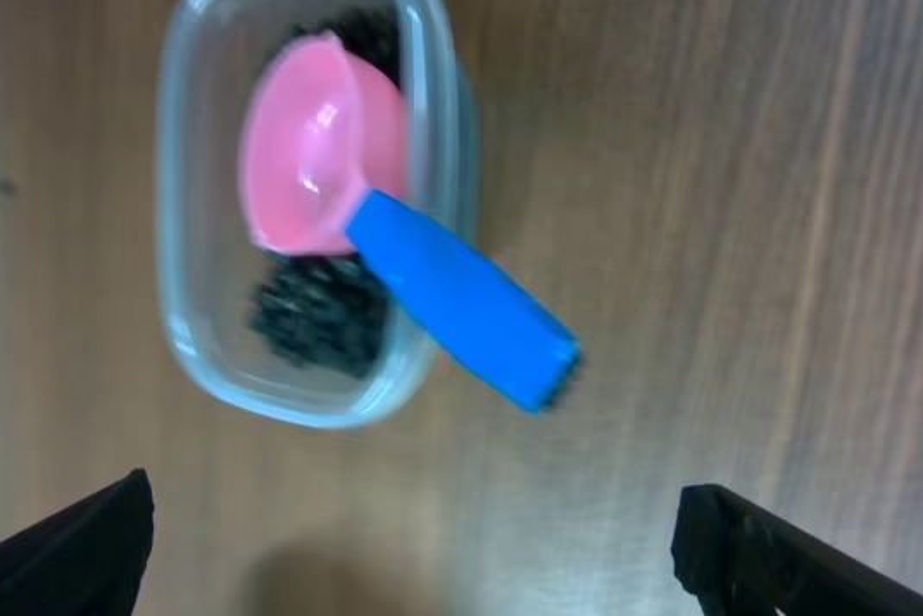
1. how far in front of the tool tip is the bowl at (230, 28), along the approach
Tell me briefly.
16.0 centimeters along the approach axis.
2. If I'm the end effector, what's the offset to the pink scoop at (321, 142) from my fingertips? Tell me briefly.
Approximately 3.6 centimeters left, 4.2 centimeters up and 12.9 centimeters forward.
3. sideways move needed to align with the bowl at (230, 28)? Answer in a sentence.
That's 7.3 centimeters left.
